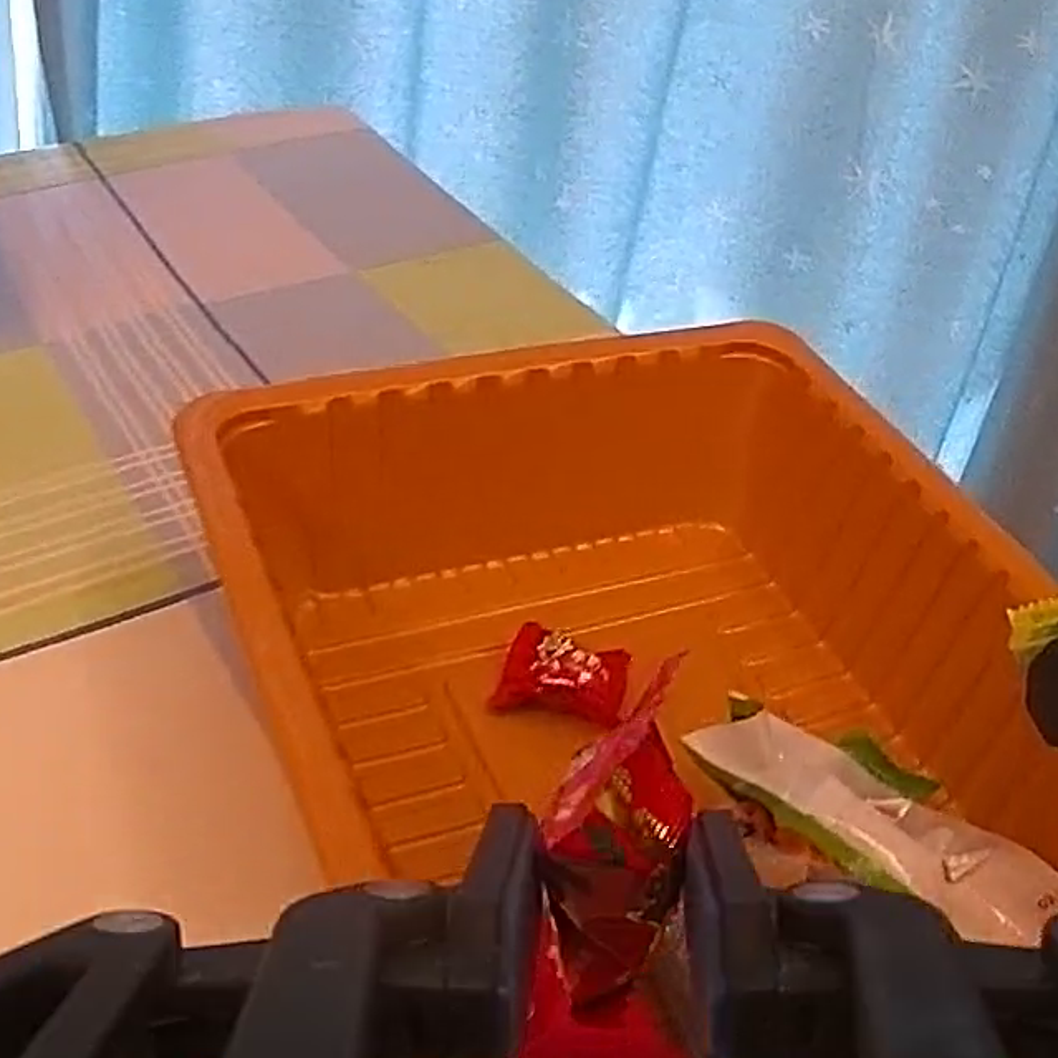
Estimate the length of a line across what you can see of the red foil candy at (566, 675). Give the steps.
Real size: about 3.7 cm
Opposite edges: (504, 664), (626, 686)
Size in pixels = sqrt((626 - 504)^2 + (686 - 664)^2) = 124 px
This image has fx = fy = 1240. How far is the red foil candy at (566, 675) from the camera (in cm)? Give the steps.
Distance from the camera = focal length * real size / size in pixels = 1240 * 3.7 / 124 = 37.0 cm
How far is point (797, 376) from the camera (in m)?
0.42
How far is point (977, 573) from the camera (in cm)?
35.2
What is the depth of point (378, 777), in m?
0.33
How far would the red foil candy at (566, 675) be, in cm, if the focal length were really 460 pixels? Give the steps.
Distance from the camera = focal length * real size / size in pixels = 460 * 3.7 / 124 = 13.7 cm
